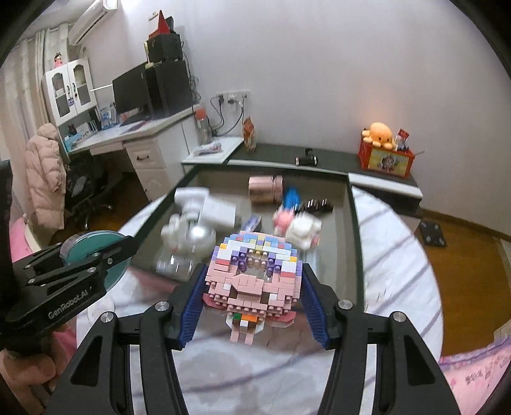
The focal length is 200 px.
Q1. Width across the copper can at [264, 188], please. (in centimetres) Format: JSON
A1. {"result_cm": 5.5}

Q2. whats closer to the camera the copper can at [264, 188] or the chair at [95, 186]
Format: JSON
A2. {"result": "copper can"}

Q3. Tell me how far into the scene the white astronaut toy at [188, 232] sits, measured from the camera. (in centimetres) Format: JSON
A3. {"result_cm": 24.7}

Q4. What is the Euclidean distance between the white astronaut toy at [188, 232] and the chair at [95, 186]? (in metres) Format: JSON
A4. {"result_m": 1.772}

